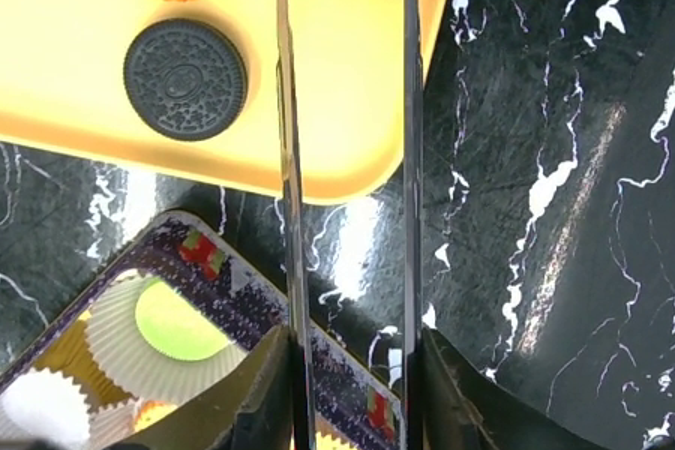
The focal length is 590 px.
Is the part of the orange tray at [12, 17] lost if only the right half of the frame is kept? Answer: Yes.
Swinging the camera left or right would put the orange tray at [12, 17] closer to the centre of view. Which is it? Answer: Left.
Would panning the wrist camera slightly right bring the black cookie nearer the image centre? Answer: No.
With x growing to the right, is centre_x minus the black cookie's x less than zero? Answer: No.
